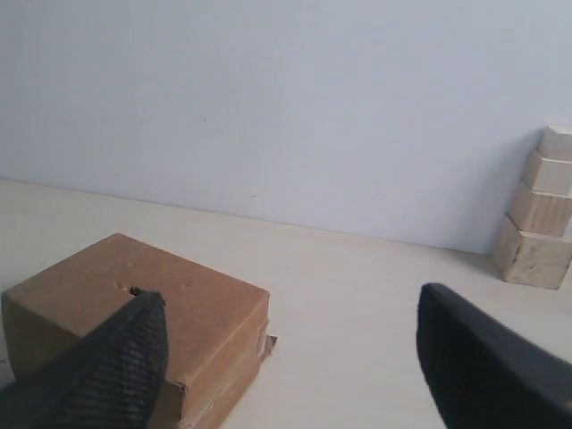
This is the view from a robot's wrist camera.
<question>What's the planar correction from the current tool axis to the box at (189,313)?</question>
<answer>left by 8.1 cm and down by 15.3 cm</answer>
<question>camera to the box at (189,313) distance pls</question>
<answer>approximately 38.1 cm</answer>
